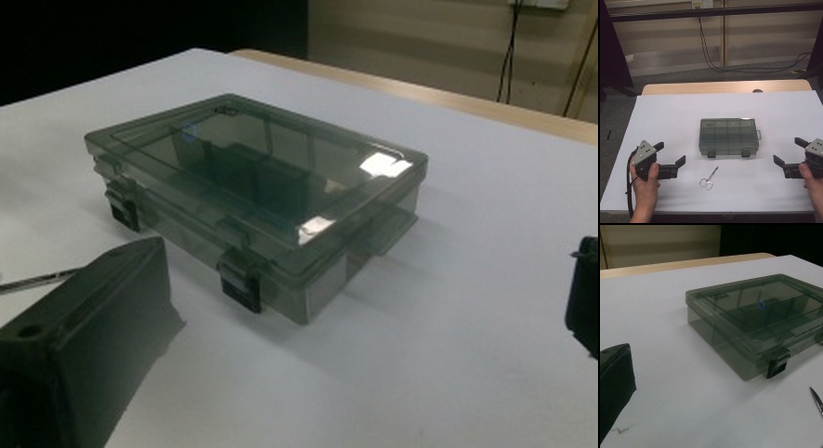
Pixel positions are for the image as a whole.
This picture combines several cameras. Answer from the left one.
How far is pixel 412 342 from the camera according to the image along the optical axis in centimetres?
20.6

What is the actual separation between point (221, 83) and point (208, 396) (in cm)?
42.6

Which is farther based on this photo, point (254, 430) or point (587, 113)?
point (587, 113)

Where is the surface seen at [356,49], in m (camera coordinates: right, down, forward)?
(0.232, -0.702, 1.613)

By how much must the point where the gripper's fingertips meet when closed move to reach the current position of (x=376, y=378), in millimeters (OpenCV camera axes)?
(20, 67, 80)

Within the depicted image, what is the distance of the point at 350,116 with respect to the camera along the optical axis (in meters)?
0.424

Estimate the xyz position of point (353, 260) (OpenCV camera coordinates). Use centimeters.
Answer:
(3.2, 2.1, 23.1)

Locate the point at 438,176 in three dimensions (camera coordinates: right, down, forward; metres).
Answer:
(0.114, -0.039, 0.325)

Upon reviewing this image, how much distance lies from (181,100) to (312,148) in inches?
9.35

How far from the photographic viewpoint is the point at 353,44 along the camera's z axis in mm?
1603

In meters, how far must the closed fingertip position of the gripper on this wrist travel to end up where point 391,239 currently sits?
0.161

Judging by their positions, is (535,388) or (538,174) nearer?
(535,388)

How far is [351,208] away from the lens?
0.211 meters

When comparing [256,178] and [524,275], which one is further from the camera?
[256,178]

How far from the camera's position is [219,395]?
0.631 ft

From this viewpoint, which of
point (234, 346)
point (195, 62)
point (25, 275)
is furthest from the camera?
point (195, 62)

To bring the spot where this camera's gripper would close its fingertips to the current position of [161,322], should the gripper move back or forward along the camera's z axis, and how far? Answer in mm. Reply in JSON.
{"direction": "back", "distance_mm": 23}

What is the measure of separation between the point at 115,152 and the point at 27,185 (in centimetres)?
14.3

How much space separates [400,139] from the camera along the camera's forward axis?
378mm

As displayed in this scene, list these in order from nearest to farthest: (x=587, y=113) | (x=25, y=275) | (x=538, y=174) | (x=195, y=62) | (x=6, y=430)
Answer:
1. (x=6, y=430)
2. (x=25, y=275)
3. (x=538, y=174)
4. (x=195, y=62)
5. (x=587, y=113)

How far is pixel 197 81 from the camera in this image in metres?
0.534

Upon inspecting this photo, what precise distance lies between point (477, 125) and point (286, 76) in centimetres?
25.8

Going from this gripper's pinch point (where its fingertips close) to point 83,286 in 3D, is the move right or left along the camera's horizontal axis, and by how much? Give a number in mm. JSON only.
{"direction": "left", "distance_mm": 54}

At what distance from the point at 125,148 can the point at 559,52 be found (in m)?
1.427

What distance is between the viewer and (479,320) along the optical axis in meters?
0.212

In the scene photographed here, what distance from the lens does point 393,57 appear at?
5.048ft

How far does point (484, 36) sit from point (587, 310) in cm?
150.1
